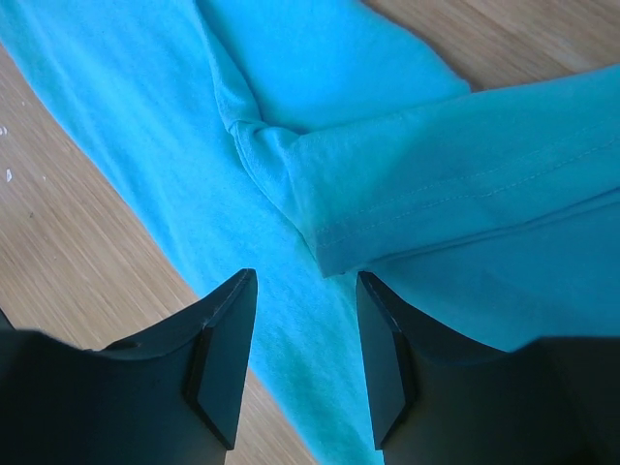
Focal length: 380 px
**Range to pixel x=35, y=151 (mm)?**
312 mm, roughly.

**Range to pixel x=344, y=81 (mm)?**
148 mm, roughly.

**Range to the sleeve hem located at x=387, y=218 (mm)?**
140 mm, roughly.

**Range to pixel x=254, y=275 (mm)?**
142 mm, roughly.

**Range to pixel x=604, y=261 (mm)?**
116 mm, roughly.

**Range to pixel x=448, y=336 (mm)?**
82 mm, roughly.

